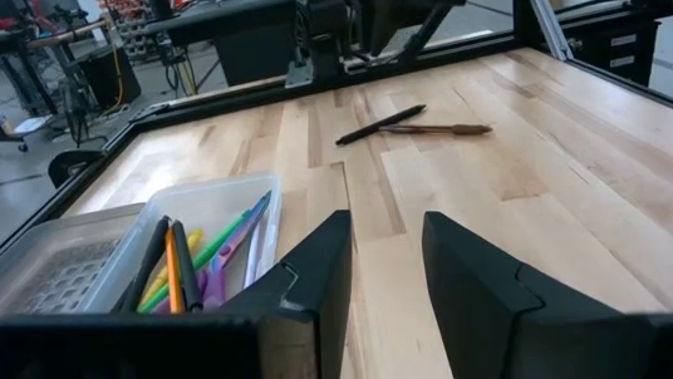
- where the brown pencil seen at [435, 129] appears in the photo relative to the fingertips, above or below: above
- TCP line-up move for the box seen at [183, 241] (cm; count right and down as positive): (-15.9, 13.8)
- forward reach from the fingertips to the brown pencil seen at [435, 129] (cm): 39.6
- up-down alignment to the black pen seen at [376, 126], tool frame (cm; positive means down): 9.3
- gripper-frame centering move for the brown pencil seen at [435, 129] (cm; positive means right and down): (9.5, 8.7)
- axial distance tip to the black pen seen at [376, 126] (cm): 43.6
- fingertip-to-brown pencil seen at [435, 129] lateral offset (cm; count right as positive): 9.5
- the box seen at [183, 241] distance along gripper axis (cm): 21.6
